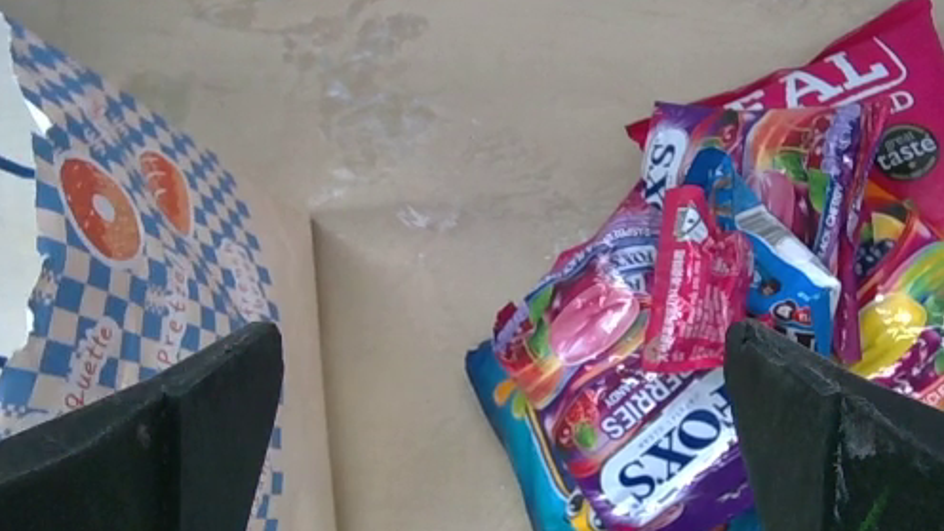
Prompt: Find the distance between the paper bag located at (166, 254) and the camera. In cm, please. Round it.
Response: I'd say 34 centimeters.

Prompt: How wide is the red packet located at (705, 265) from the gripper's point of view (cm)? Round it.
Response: Around 4 centimeters, I'd say.

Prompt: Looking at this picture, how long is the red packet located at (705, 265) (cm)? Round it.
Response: Around 7 centimeters long.

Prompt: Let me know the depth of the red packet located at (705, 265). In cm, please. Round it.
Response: About 33 centimeters from the camera.

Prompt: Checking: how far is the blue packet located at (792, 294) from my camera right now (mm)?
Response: Roughly 344 millimeters from the viewpoint.

